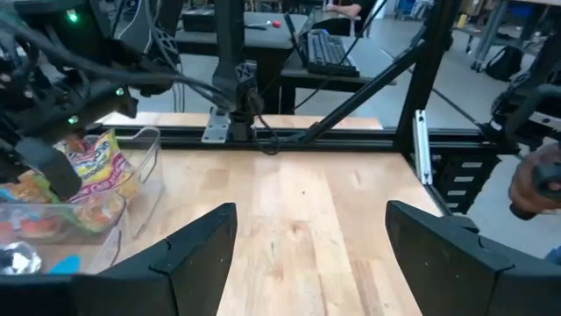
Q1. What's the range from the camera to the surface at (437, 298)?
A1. 3.0 in

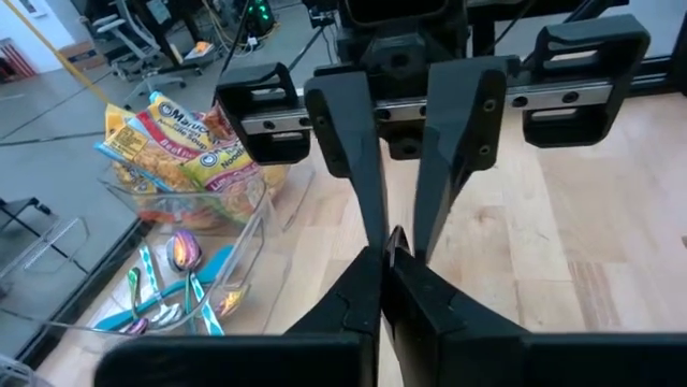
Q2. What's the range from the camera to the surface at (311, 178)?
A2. 20.2 in

